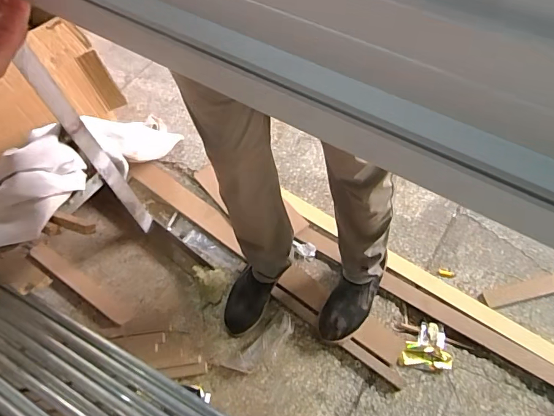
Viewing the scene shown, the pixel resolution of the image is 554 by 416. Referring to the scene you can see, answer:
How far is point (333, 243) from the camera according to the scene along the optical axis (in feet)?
3.702

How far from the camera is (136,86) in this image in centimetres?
154.0

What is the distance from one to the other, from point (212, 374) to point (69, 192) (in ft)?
1.676

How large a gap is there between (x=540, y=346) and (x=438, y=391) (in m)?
0.261

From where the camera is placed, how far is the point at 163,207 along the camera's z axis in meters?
1.253

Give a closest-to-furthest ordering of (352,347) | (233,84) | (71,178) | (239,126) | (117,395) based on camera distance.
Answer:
1. (233,84)
2. (239,126)
3. (117,395)
4. (71,178)
5. (352,347)

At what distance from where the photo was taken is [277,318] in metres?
1.042

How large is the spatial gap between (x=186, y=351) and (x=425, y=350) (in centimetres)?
56.1

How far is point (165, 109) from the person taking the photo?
1.473 meters

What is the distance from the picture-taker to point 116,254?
1.180m

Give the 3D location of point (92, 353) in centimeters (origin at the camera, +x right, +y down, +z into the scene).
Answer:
(-31.7, 24.9, 74.2)

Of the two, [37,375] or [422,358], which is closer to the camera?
[37,375]

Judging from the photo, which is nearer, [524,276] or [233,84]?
[233,84]

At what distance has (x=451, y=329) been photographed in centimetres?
99.1

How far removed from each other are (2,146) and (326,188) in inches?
31.67

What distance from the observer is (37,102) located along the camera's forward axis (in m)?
1.002

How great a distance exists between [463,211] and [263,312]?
1.993ft

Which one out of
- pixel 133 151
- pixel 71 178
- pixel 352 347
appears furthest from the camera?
pixel 133 151

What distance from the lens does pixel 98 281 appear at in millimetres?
1135

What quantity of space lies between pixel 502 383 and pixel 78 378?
862 millimetres

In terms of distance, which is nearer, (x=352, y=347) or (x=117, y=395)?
(x=117, y=395)

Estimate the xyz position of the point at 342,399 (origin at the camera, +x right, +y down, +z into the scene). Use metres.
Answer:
(0.147, 0.427, 0.943)

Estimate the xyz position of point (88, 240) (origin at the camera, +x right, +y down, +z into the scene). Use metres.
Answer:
(-0.534, 0.093, 1.224)
